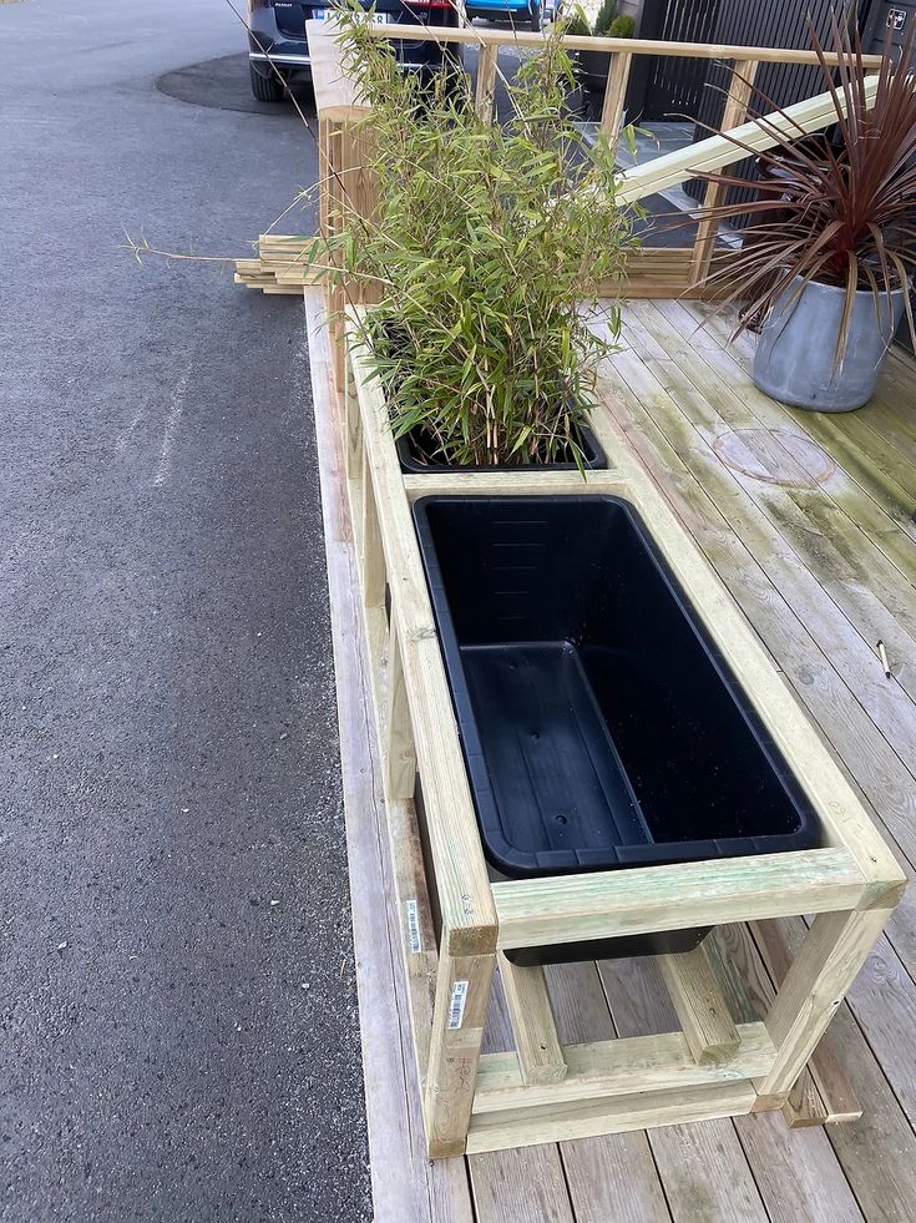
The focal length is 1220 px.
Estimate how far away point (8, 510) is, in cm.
312.3
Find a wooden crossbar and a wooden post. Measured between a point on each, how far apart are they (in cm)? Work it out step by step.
Wooden crossbar: at (601, 45), depth ≈ 379.2 cm
Wooden post: at (715, 190), depth ≈ 410.7 cm
Gap across the image ≈ 54.1 cm
Depth gap = 410.7 - 379.2 = 31.5 cm
Distance = sqrt(gap across the image^2 + depth gap^2) = sqrt(54.1^2 + 31.5^2) = 62.6 cm
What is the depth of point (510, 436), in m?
2.313
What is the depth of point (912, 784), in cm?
238.1
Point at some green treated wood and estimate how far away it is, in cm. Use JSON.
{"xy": [674, 896], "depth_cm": 166.9}
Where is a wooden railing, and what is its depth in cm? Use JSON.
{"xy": [642, 176], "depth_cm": 360.7}
